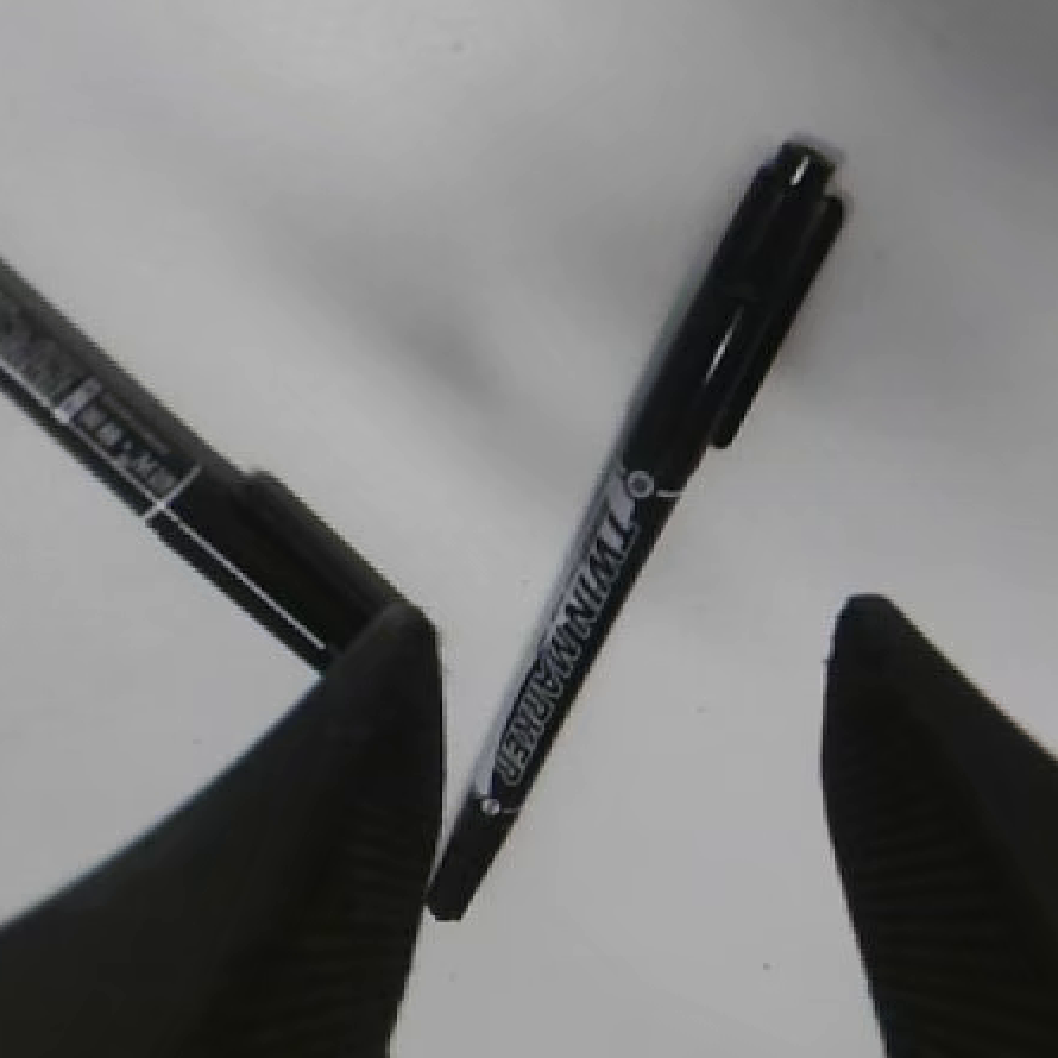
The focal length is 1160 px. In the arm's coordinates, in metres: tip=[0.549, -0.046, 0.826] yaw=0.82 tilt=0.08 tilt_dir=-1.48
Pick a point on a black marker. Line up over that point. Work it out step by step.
Black marker: at (650, 514)
Going straight down, the gripper lands at: (653, 474)
Error right in the image ~ -0.001 m
Error up in the image ~ -0.006 m
Image right, in the arm's axes = (cos(yaw), sin(yaw)) = (cos(0.82), sin(0.82)) = (0.682, 0.731)
Image up, in the arm's axes = (-sin(yaw), cos(yaw)) = (-0.731, 0.682)
Move = error right * image right + error up * image up = -0.001 * (0.682, 0.731) + (-0.006) * (-0.731, 0.682) = (0.004, -0.005) m
New position = tip + move = (0.549, -0.046) + (0.004, -0.005) = (0.553, -0.051) m
Distance to move = sqrt(0.004**2 + (-0.005)**2) = 0.006 m
Lined up before moving (within 0.02 m)? 0.006 < 0.02, so yes
